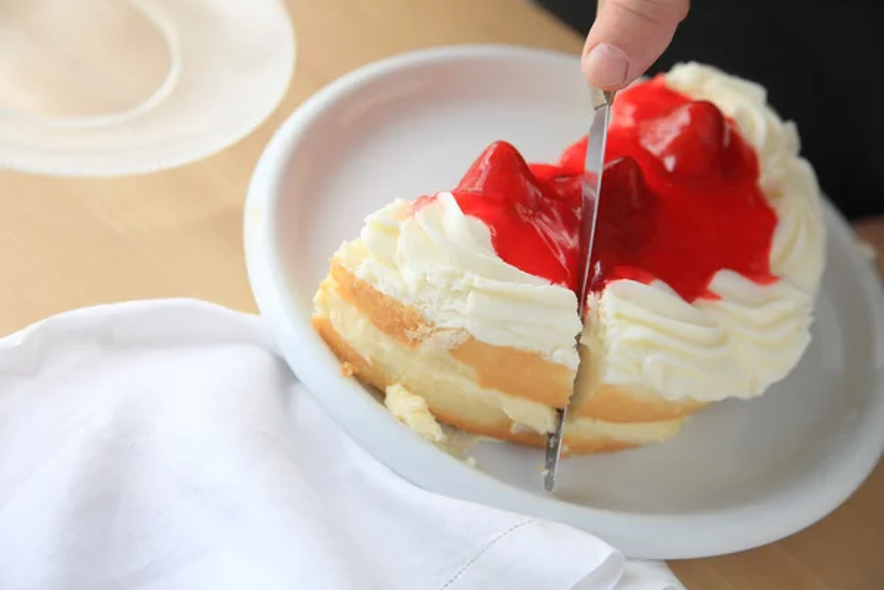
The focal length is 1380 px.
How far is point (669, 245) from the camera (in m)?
0.444
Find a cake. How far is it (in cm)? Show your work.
Pixel: (650, 276)
Opposite edges: (336, 351), (818, 205)
Size in pixels = √((818 − 336)² + (351 − 205)²) = 504 px
Physical size ≈ 15.6 cm
Distance from the camera = focal length × physical size / size in pixels = 1380 × 15.6 / 504 = 42.7 cm
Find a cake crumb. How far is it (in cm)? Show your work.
Pixel: (413, 413)
Opposite edges: (386, 388), (444, 443)
Size in pixels = √((444 − 386)² + (443 − 388)²) = 80 px
Physical size ≈ 2.4 cm
Distance from the camera = focal length × physical size / size in pixels = 1380 × 2.4 / 80 = 41.4 cm
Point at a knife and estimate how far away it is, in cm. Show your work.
Pixel: (585, 248)
Opposite edges: (550, 490), (606, 92)
Size in pixels = √((606 − 550)² + (490 − 92)²) = 402 px
Physical size ≈ 12.2 cm
Distance from the camera = focal length × physical size / size in pixels = 1380 × 12.2 / 402 = 41.9 cm
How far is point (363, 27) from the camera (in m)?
0.550
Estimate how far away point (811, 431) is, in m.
0.472
